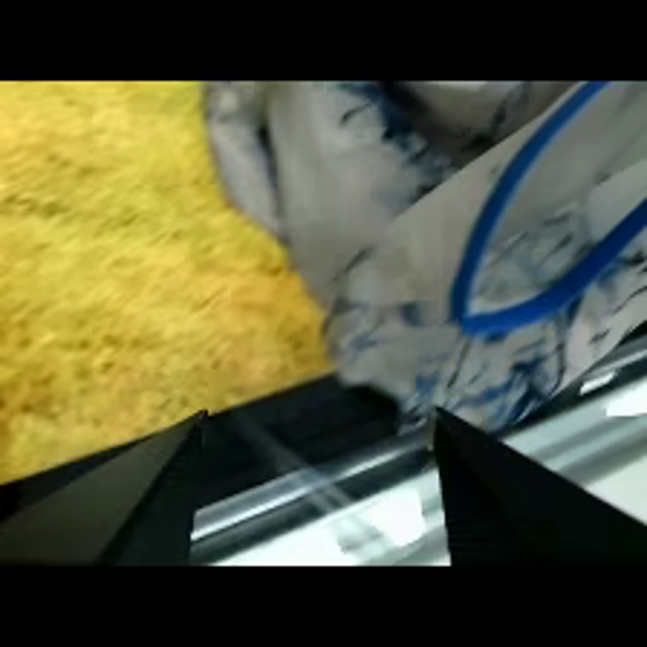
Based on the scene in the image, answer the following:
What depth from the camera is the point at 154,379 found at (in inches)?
11.45

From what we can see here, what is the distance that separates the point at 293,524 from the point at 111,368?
0.115 meters

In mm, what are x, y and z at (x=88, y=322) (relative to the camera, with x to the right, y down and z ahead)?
(-85, -5, 277)

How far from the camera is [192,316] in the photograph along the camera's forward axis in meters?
0.294

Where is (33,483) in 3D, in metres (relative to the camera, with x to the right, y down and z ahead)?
(-0.107, 0.060, 0.277)

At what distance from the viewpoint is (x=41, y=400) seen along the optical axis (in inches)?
10.79

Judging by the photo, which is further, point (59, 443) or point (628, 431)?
point (628, 431)

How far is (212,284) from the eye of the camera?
0.296m

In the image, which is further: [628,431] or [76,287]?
[628,431]

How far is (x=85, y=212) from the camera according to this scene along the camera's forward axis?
27.2 centimetres

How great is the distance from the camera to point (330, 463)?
0.332 meters

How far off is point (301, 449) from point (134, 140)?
0.511ft

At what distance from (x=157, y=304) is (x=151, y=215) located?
3.7 cm

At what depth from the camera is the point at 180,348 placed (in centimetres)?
29.3

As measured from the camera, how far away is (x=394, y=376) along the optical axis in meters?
0.300

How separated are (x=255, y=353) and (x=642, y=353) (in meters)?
0.242

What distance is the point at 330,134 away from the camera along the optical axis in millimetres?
279

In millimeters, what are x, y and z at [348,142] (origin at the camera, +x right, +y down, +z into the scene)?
(19, -78, 281)

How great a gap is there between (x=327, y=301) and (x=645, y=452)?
241mm

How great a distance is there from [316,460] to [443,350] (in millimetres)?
84
